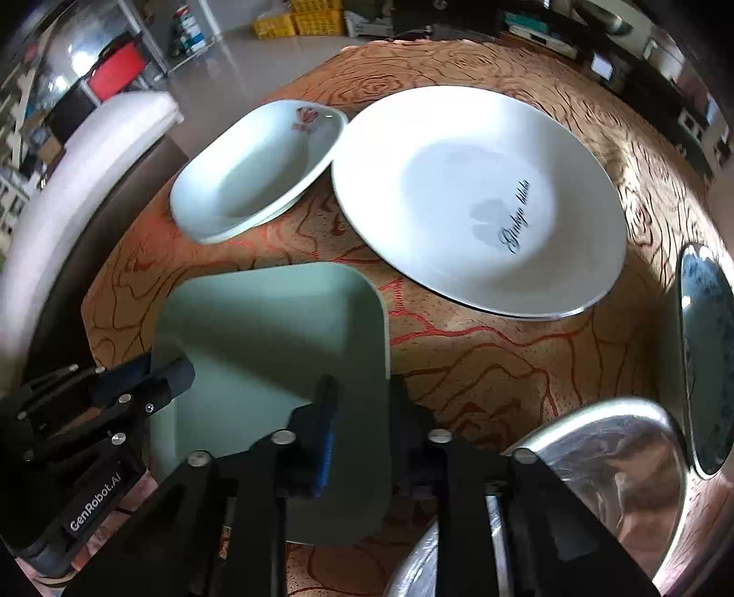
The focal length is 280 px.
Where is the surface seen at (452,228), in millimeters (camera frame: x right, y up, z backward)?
(50, 44, -141)

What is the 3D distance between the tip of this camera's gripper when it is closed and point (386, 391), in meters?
0.01

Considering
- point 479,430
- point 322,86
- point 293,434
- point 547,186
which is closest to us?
point 293,434

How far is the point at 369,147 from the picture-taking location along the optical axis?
145 millimetres

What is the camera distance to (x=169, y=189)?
0.20 meters

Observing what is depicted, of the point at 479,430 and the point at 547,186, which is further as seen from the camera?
the point at 547,186

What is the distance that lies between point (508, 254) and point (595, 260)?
0.05m

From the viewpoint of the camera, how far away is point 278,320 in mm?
141

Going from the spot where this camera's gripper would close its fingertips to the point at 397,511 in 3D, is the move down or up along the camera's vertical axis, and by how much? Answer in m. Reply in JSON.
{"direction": "down", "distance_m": 0.058}

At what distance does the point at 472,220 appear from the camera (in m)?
0.14

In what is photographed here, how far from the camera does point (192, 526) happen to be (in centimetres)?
4.2

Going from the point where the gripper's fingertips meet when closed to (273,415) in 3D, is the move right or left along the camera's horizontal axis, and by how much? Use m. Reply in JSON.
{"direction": "left", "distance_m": 0.044}

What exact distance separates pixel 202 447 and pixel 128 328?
0.367 feet

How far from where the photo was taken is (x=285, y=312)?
14.2cm

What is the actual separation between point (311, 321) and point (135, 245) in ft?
0.62

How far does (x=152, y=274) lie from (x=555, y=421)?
9.88 inches

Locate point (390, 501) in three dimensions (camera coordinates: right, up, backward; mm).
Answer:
(14, -87, -108)

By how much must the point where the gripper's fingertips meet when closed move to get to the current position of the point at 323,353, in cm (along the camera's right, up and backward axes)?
(-1.8, 1.6, -0.4)

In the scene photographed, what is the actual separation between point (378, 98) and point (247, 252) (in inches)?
6.94

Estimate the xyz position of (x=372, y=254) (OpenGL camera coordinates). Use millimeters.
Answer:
(8, 31, -150)

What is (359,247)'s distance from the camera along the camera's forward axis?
0.15m

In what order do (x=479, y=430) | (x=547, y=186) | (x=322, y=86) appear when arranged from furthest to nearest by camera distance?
(x=322, y=86) → (x=547, y=186) → (x=479, y=430)

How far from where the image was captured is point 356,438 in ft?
0.39

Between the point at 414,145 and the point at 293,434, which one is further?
the point at 414,145

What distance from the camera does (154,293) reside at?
0.17 meters

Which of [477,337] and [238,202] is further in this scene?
[238,202]

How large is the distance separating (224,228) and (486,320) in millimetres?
145
